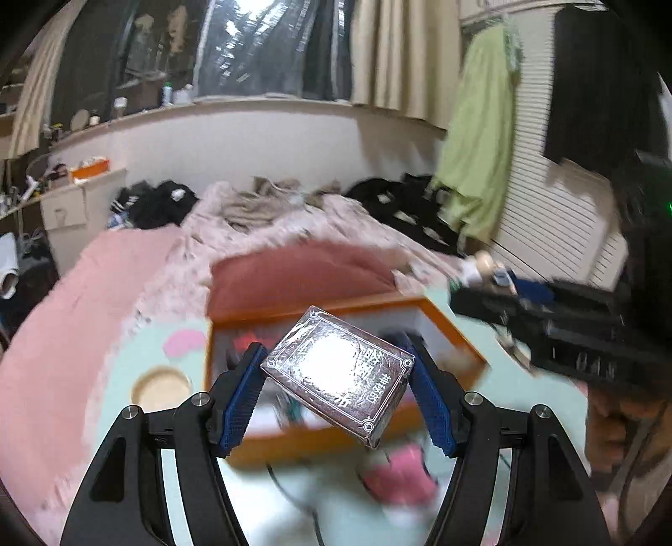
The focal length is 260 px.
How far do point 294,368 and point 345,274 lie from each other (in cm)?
31.7

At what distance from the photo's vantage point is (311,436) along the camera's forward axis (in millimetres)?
155

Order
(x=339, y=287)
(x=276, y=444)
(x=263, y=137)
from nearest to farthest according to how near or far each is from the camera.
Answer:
1. (x=276, y=444)
2. (x=339, y=287)
3. (x=263, y=137)

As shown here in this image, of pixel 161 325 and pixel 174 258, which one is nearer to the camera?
pixel 161 325

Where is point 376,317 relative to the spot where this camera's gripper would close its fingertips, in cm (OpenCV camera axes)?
(4.8, 0.5, 15.4)

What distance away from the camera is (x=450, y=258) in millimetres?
1033

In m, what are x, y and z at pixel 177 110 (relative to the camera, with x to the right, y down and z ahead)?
(-0.797, -0.867, 0.916)

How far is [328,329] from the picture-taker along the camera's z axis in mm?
112

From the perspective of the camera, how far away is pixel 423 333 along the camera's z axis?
0.280m

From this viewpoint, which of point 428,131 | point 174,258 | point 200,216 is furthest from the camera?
point 428,131

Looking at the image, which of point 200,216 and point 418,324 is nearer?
point 418,324

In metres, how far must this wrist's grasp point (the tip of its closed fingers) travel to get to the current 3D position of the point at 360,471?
0.131

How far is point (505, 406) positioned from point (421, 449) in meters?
0.123

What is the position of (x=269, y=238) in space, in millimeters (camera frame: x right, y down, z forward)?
(-153, -102, 598)

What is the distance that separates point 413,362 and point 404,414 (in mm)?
109

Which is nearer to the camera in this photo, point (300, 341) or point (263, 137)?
point (300, 341)

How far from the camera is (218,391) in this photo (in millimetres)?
74

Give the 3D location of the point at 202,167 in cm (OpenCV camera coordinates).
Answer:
(-66.7, -57.7, 110.1)

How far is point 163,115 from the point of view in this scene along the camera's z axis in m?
0.903

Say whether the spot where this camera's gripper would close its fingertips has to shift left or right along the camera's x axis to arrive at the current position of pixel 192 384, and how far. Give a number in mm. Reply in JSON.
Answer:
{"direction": "left", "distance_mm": 148}

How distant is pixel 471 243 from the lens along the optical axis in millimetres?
1104

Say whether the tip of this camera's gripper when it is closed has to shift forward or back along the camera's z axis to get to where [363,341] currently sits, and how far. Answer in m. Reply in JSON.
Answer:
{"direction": "back", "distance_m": 0.025}

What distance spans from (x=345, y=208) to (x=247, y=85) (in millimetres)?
847

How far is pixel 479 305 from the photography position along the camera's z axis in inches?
4.83

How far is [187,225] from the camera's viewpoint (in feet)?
2.860

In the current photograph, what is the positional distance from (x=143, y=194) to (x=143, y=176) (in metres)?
0.169

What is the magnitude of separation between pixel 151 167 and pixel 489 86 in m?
1.661
